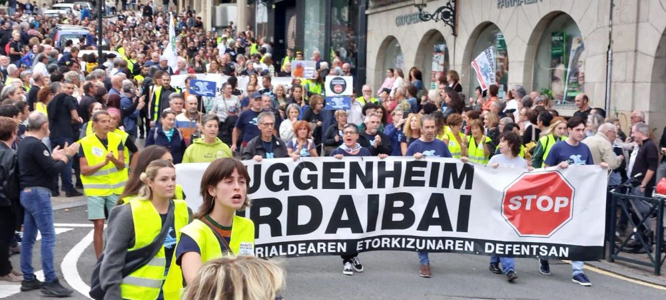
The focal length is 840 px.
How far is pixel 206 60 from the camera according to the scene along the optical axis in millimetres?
26641

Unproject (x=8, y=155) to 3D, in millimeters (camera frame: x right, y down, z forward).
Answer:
(-3025, 50, 7887)

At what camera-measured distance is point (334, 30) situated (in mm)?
30016

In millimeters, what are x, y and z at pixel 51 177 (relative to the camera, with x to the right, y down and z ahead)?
(-2595, 252, 7789)

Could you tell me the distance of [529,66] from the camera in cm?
1817

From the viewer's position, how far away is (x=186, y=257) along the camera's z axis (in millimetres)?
4184

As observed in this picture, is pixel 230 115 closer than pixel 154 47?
Yes

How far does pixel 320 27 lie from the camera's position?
31141mm

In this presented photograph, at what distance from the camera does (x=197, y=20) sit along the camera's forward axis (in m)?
42.3

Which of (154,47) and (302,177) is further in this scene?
(154,47)

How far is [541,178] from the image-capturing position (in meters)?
9.02

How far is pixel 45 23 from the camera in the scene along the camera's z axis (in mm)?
38000

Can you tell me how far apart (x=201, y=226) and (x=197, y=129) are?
8352 millimetres

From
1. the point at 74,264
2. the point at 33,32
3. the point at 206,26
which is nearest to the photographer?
the point at 74,264

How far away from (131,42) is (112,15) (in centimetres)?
3033

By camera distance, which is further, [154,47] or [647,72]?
[154,47]

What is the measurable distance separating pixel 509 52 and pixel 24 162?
13.2m

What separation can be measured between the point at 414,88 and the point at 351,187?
26.9ft

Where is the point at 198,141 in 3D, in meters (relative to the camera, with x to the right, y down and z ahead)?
(-1.47, -0.09, 9.20)

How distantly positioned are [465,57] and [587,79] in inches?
206

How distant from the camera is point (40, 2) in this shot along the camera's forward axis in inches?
3012

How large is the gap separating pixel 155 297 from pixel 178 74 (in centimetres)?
1531

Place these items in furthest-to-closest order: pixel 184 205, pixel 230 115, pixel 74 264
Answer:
pixel 230 115 > pixel 74 264 > pixel 184 205
